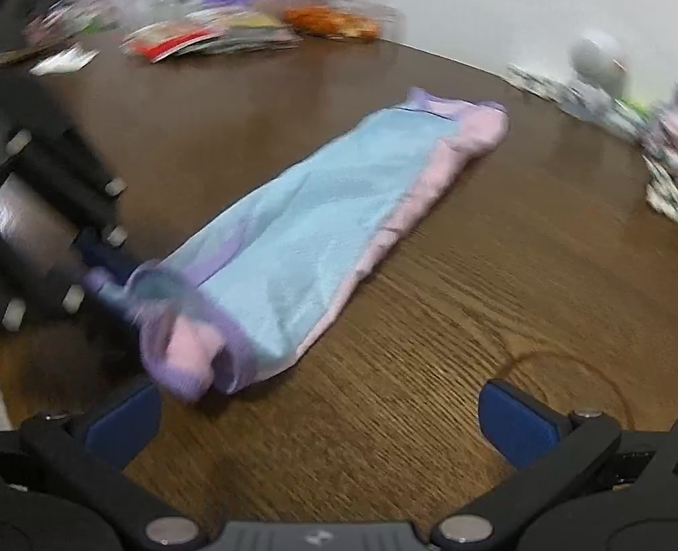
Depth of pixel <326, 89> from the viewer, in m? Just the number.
0.586
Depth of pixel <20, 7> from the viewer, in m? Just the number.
2.205
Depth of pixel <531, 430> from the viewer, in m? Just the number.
0.099
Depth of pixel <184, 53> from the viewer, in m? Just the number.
0.700
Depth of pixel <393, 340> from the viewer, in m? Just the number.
0.251
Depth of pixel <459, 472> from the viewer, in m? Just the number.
0.191
